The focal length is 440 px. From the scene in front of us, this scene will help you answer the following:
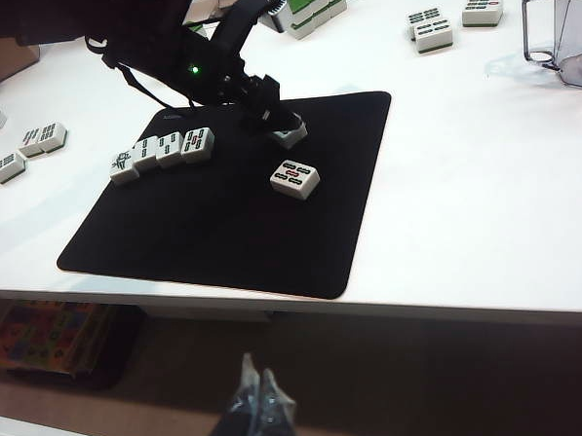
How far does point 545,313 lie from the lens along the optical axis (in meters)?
0.33

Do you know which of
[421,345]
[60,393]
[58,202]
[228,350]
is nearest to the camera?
[58,202]

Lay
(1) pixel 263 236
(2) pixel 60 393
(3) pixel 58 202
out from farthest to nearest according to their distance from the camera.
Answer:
(2) pixel 60 393 → (3) pixel 58 202 → (1) pixel 263 236

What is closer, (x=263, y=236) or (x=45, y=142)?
(x=263, y=236)

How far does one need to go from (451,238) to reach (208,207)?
0.893 ft

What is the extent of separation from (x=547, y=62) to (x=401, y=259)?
0.903ft

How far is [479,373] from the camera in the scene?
3.382 feet

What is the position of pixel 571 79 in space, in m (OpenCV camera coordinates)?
(0.289, -0.143, 0.449)

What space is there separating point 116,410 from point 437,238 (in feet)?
3.90

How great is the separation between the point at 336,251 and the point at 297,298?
5.8cm

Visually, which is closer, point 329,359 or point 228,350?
point 329,359

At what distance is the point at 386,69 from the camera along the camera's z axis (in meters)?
0.58

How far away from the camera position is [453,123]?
1.568 feet

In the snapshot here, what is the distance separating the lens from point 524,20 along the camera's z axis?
1.432ft

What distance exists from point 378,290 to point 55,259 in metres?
0.40

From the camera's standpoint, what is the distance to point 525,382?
98.7 cm

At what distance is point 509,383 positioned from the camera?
997 millimetres

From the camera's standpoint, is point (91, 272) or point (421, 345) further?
point (421, 345)

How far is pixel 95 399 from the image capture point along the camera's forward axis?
4.307ft

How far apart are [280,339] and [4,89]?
895 mm

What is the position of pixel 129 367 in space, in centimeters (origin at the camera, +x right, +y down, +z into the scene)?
(-48.0, 44.4, 134.2)

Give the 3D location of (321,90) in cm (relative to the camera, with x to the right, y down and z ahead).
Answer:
(4.1, -17.3, 59.5)

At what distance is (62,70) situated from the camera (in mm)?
923
